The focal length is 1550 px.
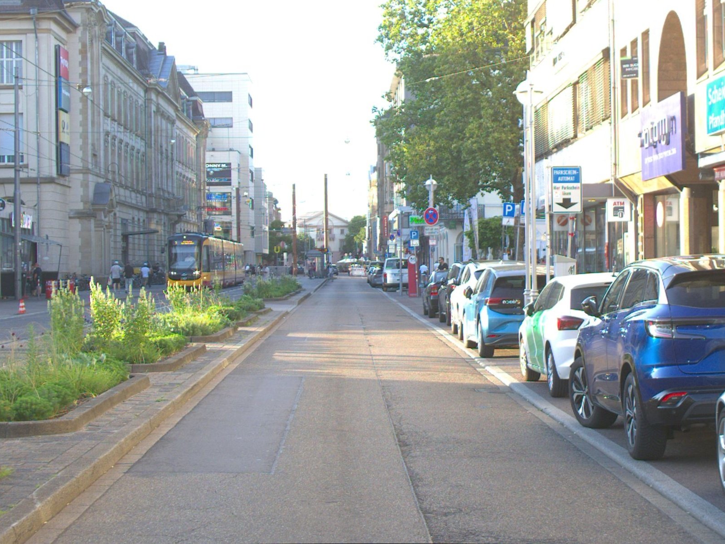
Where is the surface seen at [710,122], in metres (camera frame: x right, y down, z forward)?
(6.66, -2.84, 29.68)

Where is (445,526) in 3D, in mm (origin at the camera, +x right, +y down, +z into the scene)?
(508, 1554, 9542)

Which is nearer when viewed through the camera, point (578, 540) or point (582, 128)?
point (578, 540)

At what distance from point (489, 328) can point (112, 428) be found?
44.1 feet

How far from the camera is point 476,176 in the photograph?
6872cm

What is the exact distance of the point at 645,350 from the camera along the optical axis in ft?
40.4

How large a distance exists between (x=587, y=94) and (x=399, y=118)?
103 ft

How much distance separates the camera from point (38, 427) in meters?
13.3

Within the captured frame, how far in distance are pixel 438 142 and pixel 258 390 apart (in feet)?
169

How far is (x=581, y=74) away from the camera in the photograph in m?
46.4

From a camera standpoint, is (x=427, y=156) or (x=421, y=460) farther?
(x=427, y=156)

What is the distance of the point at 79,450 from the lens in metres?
12.3

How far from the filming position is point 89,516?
978 centimetres

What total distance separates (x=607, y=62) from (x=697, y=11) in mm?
10265

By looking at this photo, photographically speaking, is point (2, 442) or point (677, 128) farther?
point (677, 128)

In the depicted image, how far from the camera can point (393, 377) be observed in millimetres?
22281

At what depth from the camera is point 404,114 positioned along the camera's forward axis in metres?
76.6

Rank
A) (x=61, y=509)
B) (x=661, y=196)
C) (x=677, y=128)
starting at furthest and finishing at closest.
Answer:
(x=661, y=196)
(x=677, y=128)
(x=61, y=509)

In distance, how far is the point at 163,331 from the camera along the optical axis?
2630 cm

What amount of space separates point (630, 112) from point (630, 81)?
756mm

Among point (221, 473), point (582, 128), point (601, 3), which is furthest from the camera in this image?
point (582, 128)

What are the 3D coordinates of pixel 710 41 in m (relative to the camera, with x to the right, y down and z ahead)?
(6.67, -4.39, 29.70)

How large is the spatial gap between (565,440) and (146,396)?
17.0 ft
